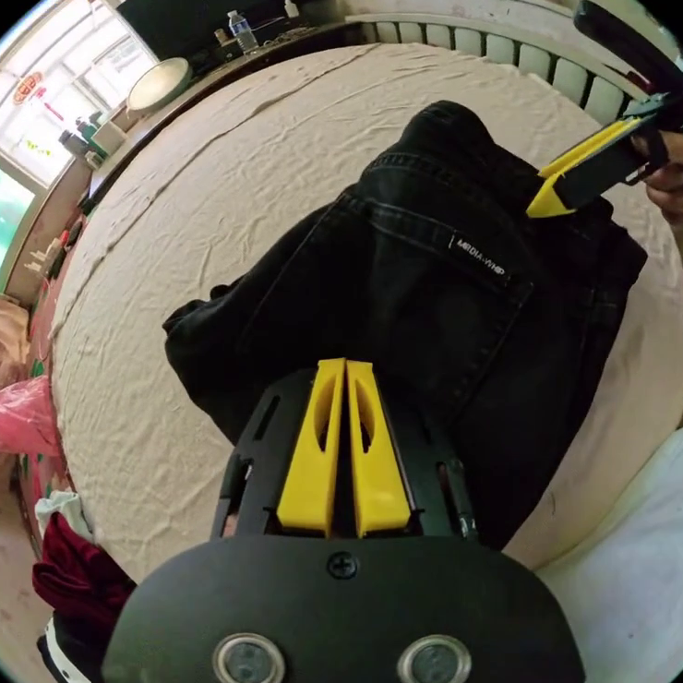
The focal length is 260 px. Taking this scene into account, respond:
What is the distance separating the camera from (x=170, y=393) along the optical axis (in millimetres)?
287

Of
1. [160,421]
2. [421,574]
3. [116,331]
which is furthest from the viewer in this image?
[116,331]

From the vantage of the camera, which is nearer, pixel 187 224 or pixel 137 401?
pixel 137 401

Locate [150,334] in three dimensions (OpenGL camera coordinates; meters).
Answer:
(-0.283, 0.016, -0.327)

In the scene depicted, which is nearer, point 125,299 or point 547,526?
point 547,526

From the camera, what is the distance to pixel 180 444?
0.263m

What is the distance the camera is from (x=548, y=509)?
15.6 centimetres

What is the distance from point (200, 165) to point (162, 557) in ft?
2.341

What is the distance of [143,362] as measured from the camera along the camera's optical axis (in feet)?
1.039

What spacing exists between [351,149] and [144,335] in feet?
1.376

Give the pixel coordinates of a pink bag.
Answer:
(5, 413)

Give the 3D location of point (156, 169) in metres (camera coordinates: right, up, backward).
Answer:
(-0.515, 0.495, -0.531)

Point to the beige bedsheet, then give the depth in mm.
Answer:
(204, 192), 400 mm

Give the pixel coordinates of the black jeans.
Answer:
[444, 284]

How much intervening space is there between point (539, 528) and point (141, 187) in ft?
3.314

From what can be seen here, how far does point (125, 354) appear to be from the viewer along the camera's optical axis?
33.5cm

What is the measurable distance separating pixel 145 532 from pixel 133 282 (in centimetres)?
41.6

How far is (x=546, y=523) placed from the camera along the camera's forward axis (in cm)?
15.2

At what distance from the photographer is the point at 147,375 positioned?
1.009 feet

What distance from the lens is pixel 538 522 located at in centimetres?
15.5
